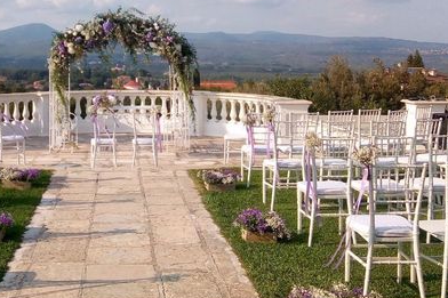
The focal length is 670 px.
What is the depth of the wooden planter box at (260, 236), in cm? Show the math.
Edges: (240, 234), (276, 240)
Actual span: about 34.5 cm
Span in the image = sqrt((276 - 240)^2 + (240 - 234)^2) = 36 px
Distance = focal length * actual span / span in the image = 670 * 34.5 / 36 = 642.1 cm
